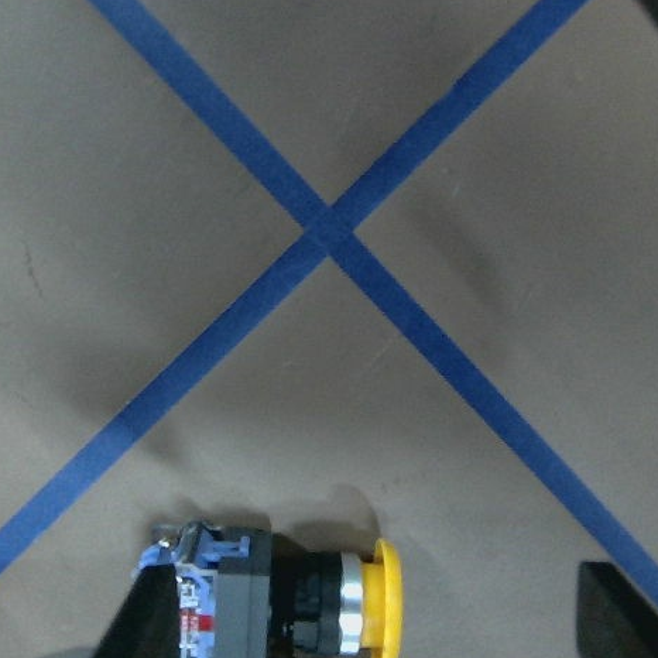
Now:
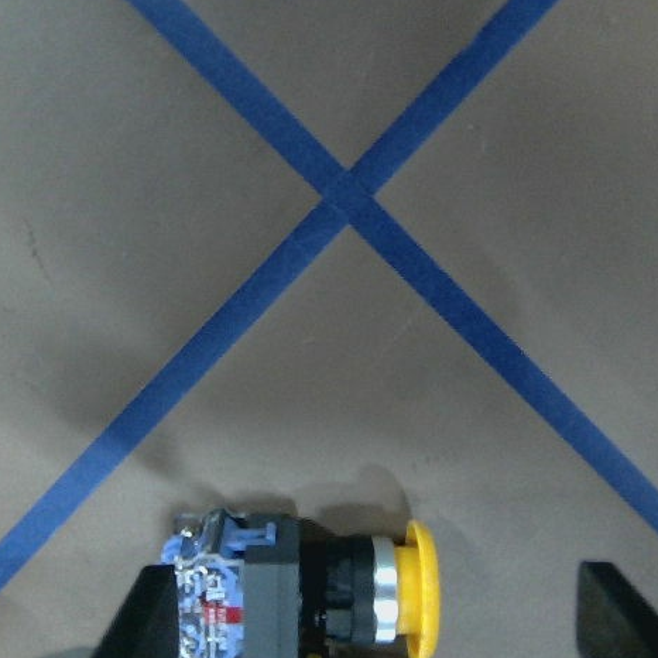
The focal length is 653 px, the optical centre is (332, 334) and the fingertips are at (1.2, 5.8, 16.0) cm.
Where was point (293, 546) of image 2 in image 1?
[265, 559]
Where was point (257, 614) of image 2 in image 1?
[228, 623]
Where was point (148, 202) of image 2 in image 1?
[141, 228]
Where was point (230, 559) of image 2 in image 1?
[205, 569]
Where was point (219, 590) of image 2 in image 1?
[193, 599]
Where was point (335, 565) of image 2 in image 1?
[304, 579]
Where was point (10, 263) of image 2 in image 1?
[7, 280]
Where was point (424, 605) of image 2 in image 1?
[387, 619]
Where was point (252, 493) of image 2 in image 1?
[228, 507]
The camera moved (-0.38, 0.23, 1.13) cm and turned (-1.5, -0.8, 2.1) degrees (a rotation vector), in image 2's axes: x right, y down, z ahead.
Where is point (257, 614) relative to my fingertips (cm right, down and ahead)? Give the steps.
Match in image 1: (228, 623)
Lens distortion: small
With the camera's turn undone = (228, 623) rotated by (1.5, 0.8, -2.1) degrees = (249, 606)
Disparity in x = 249 - 257 = -8 px, too small to triangulate
Depth by eye ≈ 17.5 cm
Right of the camera = (x - centre x) · depth / focal length = (257 - 332) · 17.5 / 653 = -2.0 cm
Down from the camera = (y - centre y) · depth / focal length = (614 - 334) · 17.5 / 653 = 7.5 cm
From the fingertips = (right, down, depth) - fingertips = (-2.0, 7.5, 17.5) - (1.2, 5.8, 16.0) = (-3.2, 1.7, 1.5) cm
Between the fingers? maybe
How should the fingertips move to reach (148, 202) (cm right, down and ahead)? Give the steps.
Match in image 1: (141, 228)
Lens distortion: small
With the camera's turn undone = (141, 228) rotated by (1.5, 0.8, -2.1) degrees = (146, 218)
Disparity in y = 218 - 202 = 16 px
Pixels from centre = 218 - 334 = -116 px
Depth = (focal length · move down - pixels from centre · move ahead) / disparity = (653 · 0.23 - (-116) · 1.13) / 16 = (150.19 - (-131.08)) / 16 = 281.27 / 16 = 17.6 cm
Right of the camera = (x - centre x) · depth / focal length = (148 - 332) · 17.6 / 653 = -5.0 cm
Down from the camera = (y - centre y) · depth / focal length = (202 - 334) · 17.6 / 653 = -3.6 cm
From the fingertips = (right, down, depth) - fingertips = (-5.0, -3.6, 17.6) - (1.2, 5.8, 16.0) = (-6.2, -9.4, 1.6) cm
Between the fingers? no
